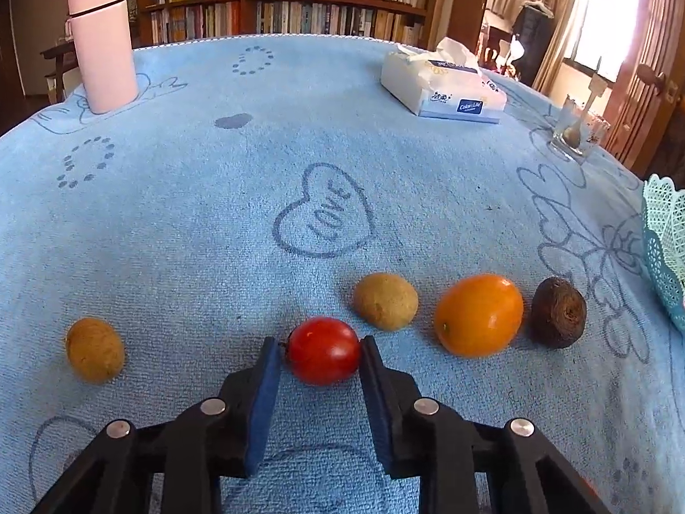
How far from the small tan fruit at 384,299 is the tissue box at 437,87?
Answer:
Just about 0.246 m.
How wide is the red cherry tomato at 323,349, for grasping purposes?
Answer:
Roughly 0.026 m.
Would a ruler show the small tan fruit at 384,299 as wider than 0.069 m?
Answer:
no
